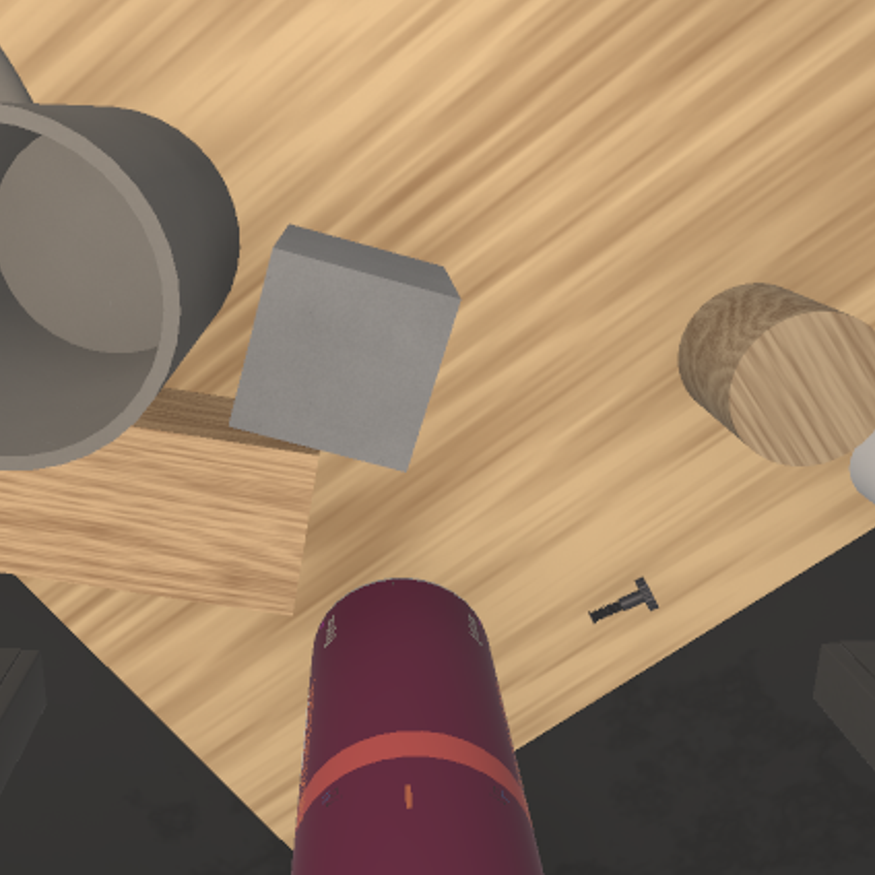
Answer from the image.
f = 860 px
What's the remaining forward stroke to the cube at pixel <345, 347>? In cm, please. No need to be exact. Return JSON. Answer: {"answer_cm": 10}
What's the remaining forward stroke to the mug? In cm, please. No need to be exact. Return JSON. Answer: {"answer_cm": 15}
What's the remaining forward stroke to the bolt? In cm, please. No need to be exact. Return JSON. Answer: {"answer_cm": 14}
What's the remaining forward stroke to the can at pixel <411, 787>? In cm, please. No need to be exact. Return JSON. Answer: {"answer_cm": 6}
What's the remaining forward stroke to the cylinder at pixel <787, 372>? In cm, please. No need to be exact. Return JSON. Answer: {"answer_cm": 11}
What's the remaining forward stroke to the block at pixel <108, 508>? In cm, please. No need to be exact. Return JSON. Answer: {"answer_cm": 12}
